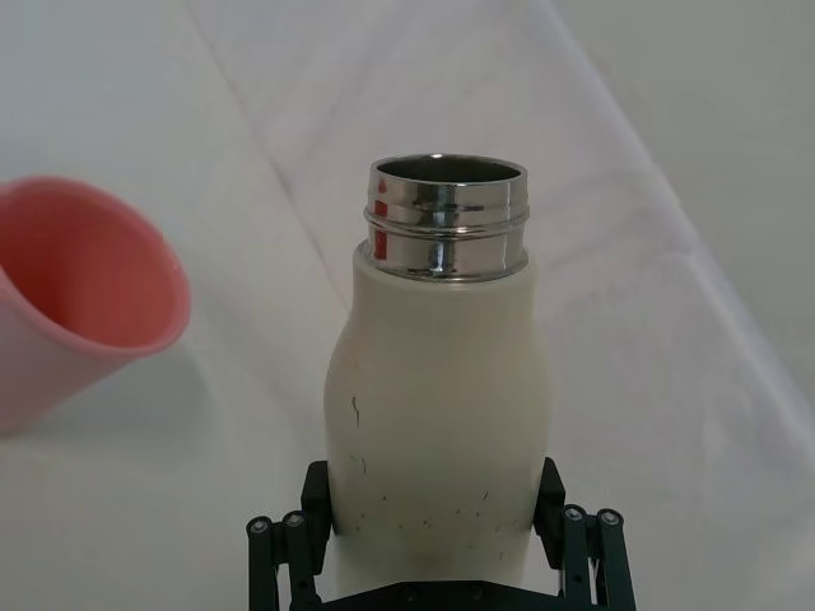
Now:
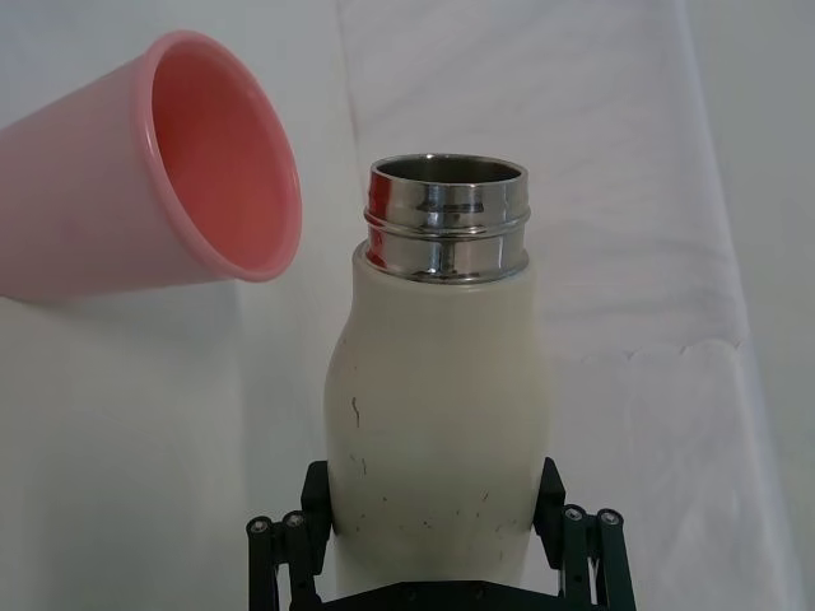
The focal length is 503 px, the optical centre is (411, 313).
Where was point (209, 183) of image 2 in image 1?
[108, 289]
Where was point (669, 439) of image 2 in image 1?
[662, 361]
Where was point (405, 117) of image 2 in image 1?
[323, 156]
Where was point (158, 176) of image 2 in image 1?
[19, 306]
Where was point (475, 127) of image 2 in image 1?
[386, 142]
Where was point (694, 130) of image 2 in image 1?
[578, 69]
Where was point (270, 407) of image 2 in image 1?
[264, 458]
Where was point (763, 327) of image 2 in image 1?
[716, 224]
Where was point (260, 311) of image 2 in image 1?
[228, 376]
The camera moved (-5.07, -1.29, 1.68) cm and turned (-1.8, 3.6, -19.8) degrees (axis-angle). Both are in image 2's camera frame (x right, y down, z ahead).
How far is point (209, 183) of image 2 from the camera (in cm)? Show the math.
Same point in image 1: (108, 289)
Lens distortion: small
Corrected for the turn = (108, 289) rotated by (1.8, -3.6, 19.8) degrees = (92, 161)
Disparity in x = 92 - 209 = -117 px
Pixels from centre = 92 - 411 = -319 px
Depth = (focal length * move right - pixels from centre * move ahead) / disparity = (503 * (-5.07) - (-319) * 1.68) / (-117) = (-2550.21 - (-535.92)) / (-117) = -2014.29 / (-117) = 17.2 cm
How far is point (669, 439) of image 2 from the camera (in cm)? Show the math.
Same point in image 1: (662, 361)
Lens distortion: small
Corrected for the turn = (662, 361) rotated by (1.8, -3.6, 19.8) degrees = (596, 418)
Disparity in x = 596 - 669 = -73 px
Pixels from centre = 596 - 411 = 185 px
Depth = (focal length * move right - pixels from centre * move ahead) / disparity = (503 * (-5.07) - 185 * 1.68) / (-73) = (-2550.21 - 310.8) / (-73) = -2861.01 / (-73) = 39.2 cm
